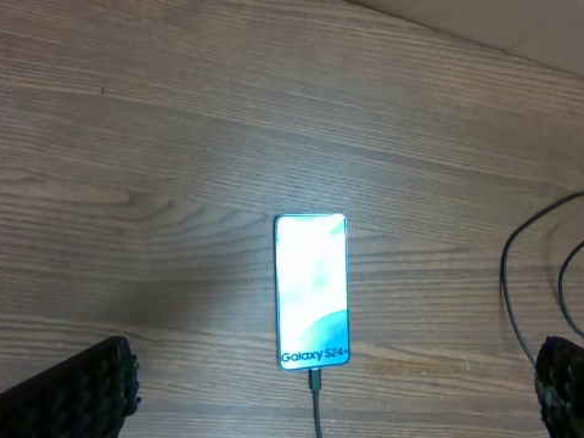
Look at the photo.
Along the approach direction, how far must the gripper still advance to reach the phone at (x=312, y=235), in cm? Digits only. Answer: 29.1
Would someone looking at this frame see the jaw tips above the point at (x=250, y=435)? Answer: yes
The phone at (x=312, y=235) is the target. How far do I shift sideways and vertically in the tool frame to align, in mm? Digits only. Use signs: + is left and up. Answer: (13, -123)
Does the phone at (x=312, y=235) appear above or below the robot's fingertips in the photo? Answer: above
